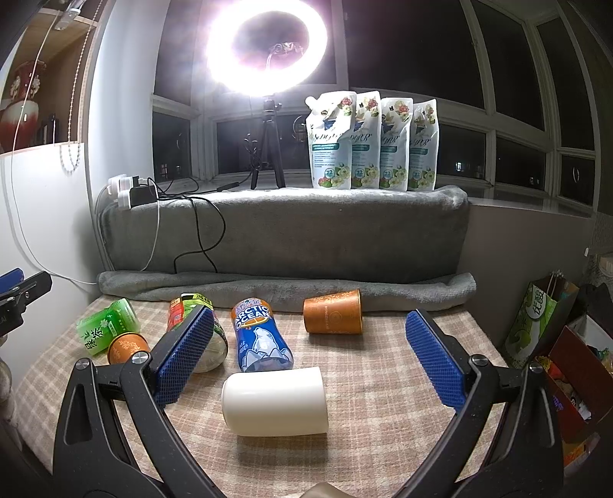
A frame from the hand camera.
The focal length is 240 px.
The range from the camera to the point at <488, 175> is 103.9 cm.
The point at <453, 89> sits 91.8 cm from the camera.
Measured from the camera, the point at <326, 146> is 47.3 cm away.
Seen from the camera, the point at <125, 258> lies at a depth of 45.3 cm.
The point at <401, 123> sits 44.8 cm from the camera.
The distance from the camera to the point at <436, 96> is 94.8 cm.
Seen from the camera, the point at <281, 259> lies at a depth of 42.7 cm.
